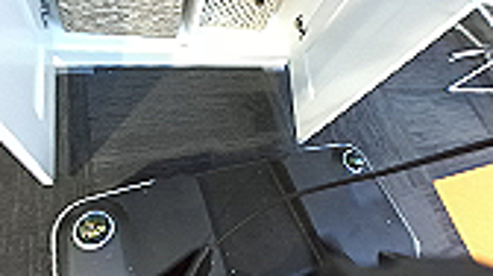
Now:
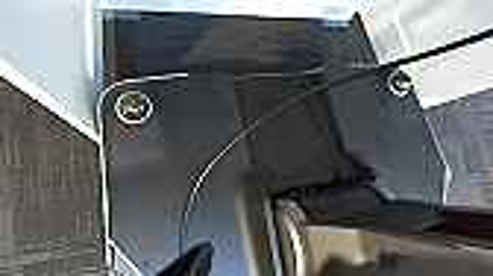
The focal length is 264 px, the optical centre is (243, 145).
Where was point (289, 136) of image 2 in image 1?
[260, 229]
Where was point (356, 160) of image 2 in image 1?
[331, 248]
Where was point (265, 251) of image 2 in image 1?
out of view
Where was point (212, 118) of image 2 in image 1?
[180, 226]
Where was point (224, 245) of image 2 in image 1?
out of view
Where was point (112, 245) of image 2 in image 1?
out of view
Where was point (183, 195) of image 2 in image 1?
out of view
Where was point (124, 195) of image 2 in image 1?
out of view
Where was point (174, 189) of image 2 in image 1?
out of view
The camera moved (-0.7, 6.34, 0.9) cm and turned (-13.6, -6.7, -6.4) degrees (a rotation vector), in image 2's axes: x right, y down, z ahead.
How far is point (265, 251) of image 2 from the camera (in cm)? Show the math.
Match in image 1: out of view, so can't triangulate
Depth ~ 39.4 cm
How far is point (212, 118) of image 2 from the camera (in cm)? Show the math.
Match in image 1: (180, 226)
Lens distortion: small
Without the rotation = (180, 226) rotated by (13.6, 6.7, 6.4) degrees = (209, 155)
Shift in y = 155 - 118 = 37 px
Pixels from centre = 155 - 145 = 10 px
Depth = (focal length * move down - pixels from centre * move ahead) / shift = (264 * 6.34 - 10 * 0.9) / 37 = (1673.76 - 9) / 37 = 1664.76 / 37 = 45.0 cm
